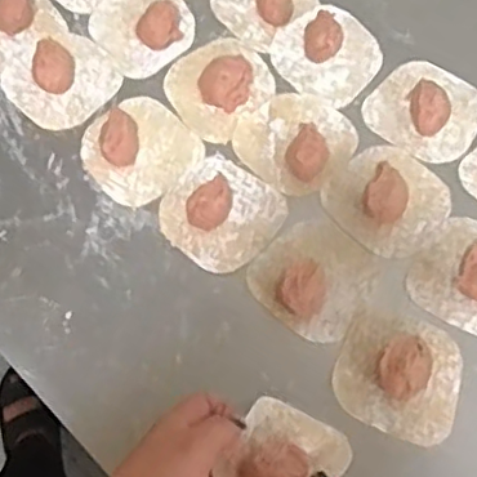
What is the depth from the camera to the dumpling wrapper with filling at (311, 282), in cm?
52.6
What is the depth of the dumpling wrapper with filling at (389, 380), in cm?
49.7
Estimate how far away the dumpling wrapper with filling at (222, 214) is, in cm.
53.5
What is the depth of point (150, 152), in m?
0.547
